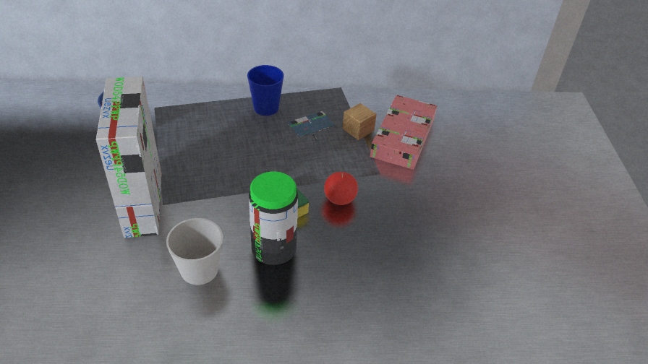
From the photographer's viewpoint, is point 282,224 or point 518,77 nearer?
point 282,224

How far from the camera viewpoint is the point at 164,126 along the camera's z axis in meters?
1.242

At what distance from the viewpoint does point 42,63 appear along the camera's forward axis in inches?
63.67

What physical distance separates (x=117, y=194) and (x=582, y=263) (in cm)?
78.9

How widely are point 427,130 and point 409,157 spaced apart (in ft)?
0.319

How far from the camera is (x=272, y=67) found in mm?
1266

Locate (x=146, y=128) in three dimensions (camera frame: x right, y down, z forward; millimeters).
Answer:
(-290, -87, 982)

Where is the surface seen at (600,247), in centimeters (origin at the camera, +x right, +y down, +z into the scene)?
(49.2, 11.6, 106.7)

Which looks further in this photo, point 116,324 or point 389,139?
point 389,139

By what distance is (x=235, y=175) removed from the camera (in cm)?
114.9

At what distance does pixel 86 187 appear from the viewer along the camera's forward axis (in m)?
1.107

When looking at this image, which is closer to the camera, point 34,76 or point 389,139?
point 389,139

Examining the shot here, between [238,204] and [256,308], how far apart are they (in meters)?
0.227

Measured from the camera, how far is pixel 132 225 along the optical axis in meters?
1.008

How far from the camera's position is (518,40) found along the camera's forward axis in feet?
5.303

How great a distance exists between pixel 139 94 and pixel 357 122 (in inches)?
17.55

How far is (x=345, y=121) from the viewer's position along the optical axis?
48.96 inches
